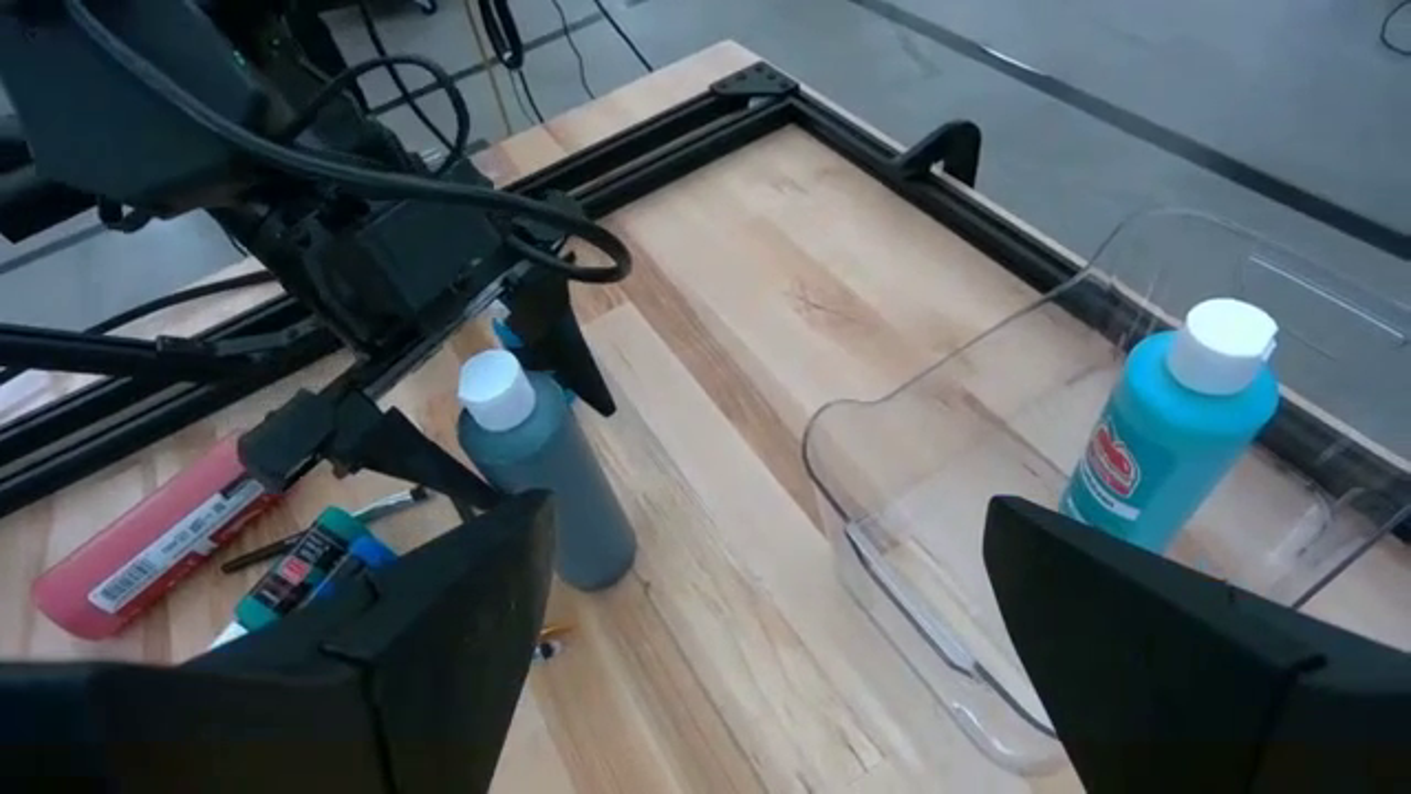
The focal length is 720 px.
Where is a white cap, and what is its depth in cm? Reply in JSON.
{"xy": [1222, 349], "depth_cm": 23.9}
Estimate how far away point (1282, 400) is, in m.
0.391
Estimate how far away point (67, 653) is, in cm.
42.8
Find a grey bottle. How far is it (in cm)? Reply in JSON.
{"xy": [525, 444], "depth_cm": 29.8}
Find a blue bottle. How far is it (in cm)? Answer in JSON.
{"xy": [1193, 404], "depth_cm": 25.4}
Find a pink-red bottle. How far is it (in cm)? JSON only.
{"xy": [120, 572], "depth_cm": 41.0}
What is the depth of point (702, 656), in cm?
37.1
